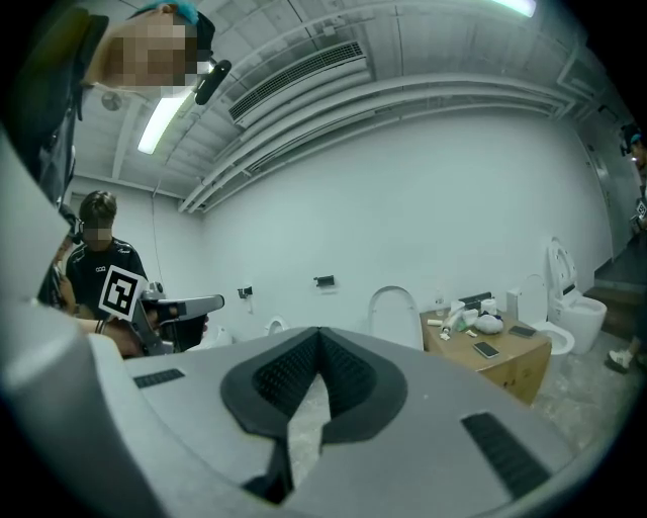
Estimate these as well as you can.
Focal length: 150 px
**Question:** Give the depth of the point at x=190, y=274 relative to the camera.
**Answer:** I'd say 204.0 centimeters.

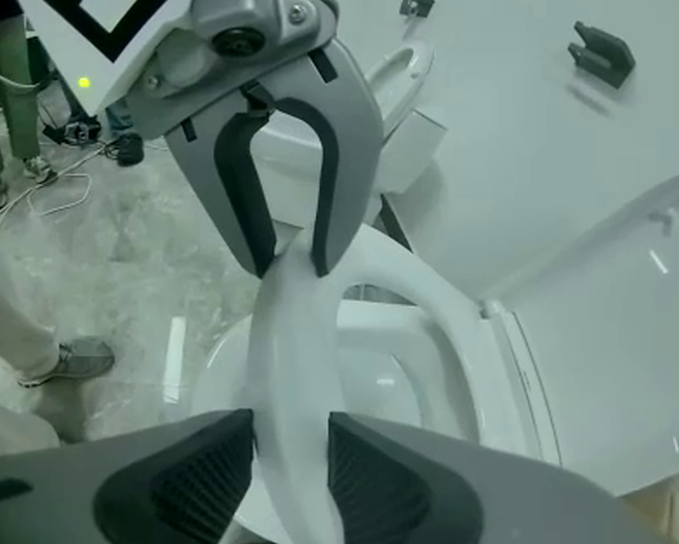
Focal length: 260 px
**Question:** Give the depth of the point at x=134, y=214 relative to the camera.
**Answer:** I'd say 81.3 centimeters.

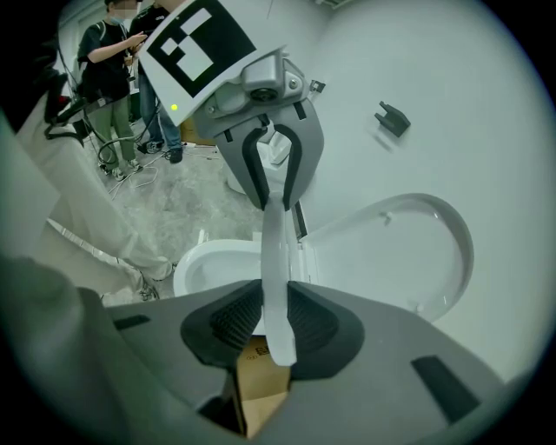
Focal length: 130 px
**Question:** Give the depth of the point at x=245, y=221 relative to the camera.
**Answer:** I'd say 107.4 centimeters.

